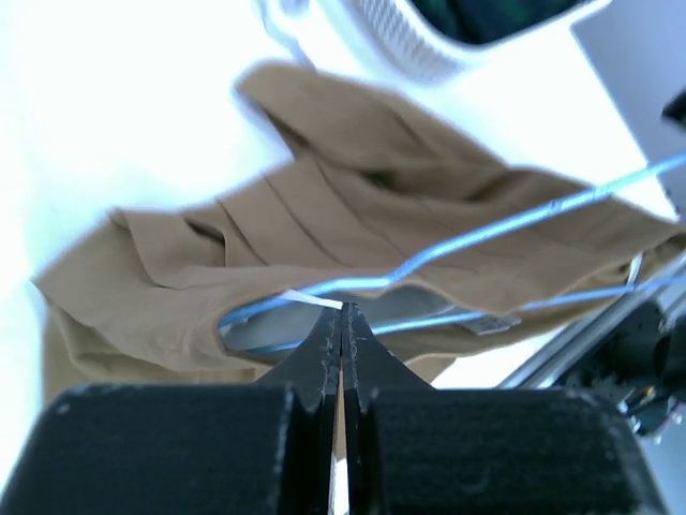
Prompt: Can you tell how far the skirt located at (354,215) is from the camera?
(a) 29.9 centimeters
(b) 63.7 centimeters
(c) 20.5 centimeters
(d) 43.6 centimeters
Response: (d)

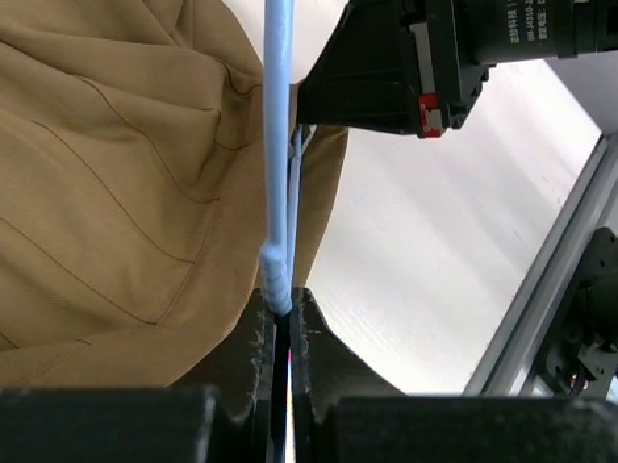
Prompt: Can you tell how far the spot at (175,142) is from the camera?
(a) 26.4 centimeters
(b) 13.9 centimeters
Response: (a)

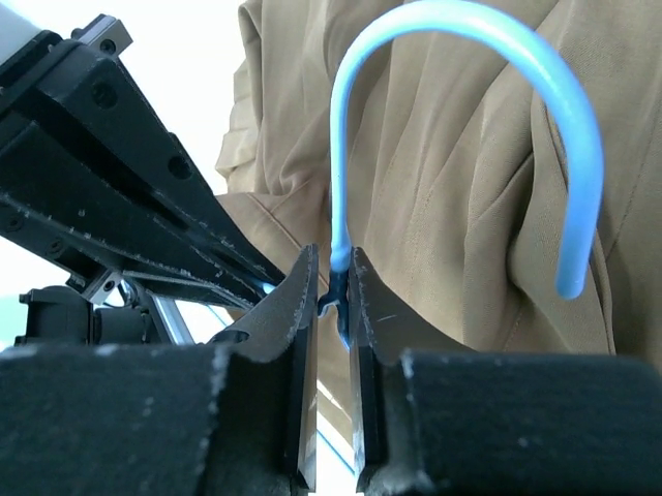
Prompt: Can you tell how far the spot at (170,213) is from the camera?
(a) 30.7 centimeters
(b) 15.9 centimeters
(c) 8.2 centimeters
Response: (b)

